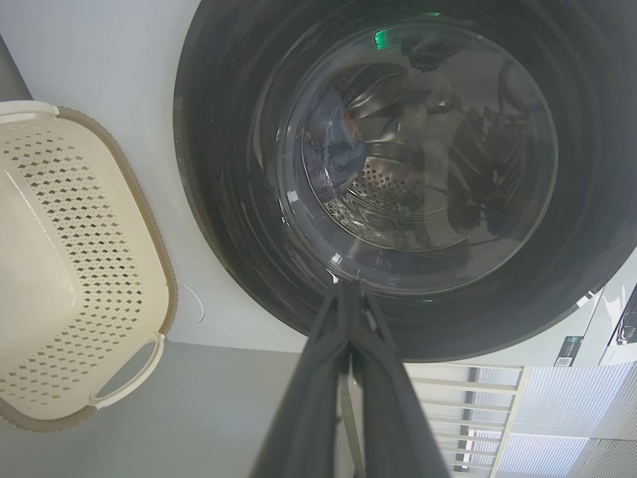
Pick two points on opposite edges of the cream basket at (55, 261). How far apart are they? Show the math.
Actual span ≈ 30.0 cm
Edges: (55, 107), (55, 429)
Span in the image = 429 - 107 = 322 px
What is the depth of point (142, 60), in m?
0.32
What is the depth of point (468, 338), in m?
0.38
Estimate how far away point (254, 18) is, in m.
0.26
